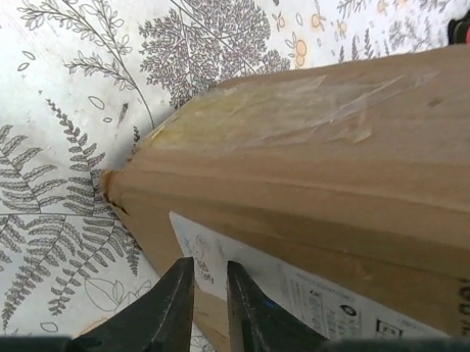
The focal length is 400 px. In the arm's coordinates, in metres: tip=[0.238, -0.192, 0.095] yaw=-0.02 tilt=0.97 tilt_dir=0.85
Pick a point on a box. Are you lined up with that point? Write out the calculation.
Box: at (375, 188)
Where the gripper would land if lowered straight down: (210, 270)
Offset right in the image ≈ -0.004 m
Offset up in the image ≈ 0.036 m
Image right, in the arm's axes = (cos(yaw), sin(yaw)) = (cos(-0.02), sin(-0.02)) = (1.000, -0.020)
Image up, in the arm's axes = (-sin(yaw), cos(yaw)) = (0.020, 1.000)
Move = offset right × image right + offset up × image up = -0.004 × (1.000, -0.020) + 0.036 × (0.020, 1.000) = (-0.003, 0.036) m
New position = tip + move = (0.238, -0.192) + (-0.003, 0.036) = (0.235, -0.156) m
Distance to move = √((-0.003)² + 0.036²) = 0.036 m
Lined up (within 0.02 m)? 0.036 ≥ 0.02, so no
